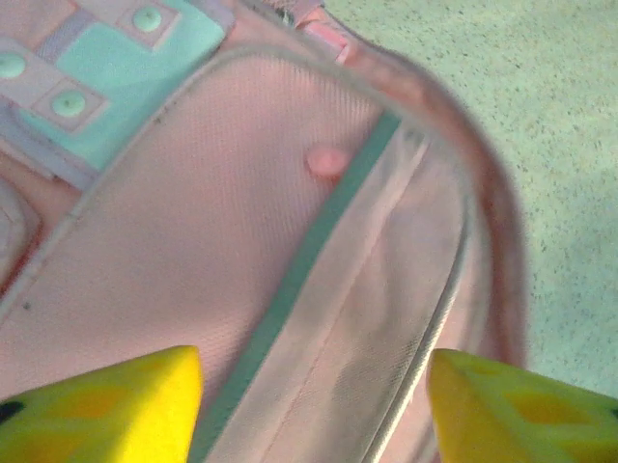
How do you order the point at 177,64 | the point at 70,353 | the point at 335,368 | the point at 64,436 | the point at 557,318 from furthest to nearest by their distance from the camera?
the point at 557,318, the point at 177,64, the point at 335,368, the point at 70,353, the point at 64,436

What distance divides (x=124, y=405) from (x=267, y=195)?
12.4 centimetres

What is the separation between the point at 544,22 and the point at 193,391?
1.529 feet

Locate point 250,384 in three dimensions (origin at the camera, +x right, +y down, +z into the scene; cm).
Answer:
(-2.4, 6.4, 15.6)

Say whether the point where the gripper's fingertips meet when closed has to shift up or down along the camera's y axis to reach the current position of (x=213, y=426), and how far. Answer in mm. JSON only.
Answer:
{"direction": "down", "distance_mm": 44}

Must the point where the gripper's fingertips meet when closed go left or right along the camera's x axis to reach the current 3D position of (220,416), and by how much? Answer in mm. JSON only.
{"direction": "left", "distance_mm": 37}

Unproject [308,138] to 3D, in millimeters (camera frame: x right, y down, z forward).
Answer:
(0, -47, 192)

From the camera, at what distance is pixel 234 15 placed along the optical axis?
8.43 inches

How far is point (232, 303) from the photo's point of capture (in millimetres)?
164

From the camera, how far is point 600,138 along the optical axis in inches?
14.07

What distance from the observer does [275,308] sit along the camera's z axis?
0.166 metres

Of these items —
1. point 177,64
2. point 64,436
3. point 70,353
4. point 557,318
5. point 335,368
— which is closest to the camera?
point 64,436

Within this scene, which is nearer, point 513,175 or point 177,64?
point 177,64

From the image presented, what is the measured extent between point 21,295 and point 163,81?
117 millimetres

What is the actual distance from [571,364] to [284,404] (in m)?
0.251

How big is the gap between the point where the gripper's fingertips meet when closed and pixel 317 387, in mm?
82

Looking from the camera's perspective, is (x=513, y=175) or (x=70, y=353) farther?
(x=513, y=175)

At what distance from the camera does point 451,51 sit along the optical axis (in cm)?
33.5

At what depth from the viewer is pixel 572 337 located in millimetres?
294

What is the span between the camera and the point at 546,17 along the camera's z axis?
38.1 cm

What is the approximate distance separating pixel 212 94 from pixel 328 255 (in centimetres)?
9.9

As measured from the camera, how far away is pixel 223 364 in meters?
0.158

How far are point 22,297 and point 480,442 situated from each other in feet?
0.539

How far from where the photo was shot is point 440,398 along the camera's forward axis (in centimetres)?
8.5

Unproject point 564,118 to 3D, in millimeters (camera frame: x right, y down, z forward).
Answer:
(241, -107, 351)

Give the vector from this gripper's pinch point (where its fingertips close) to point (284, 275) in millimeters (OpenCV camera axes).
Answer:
(-12, -14, 77)

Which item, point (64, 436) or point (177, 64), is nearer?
point (64, 436)
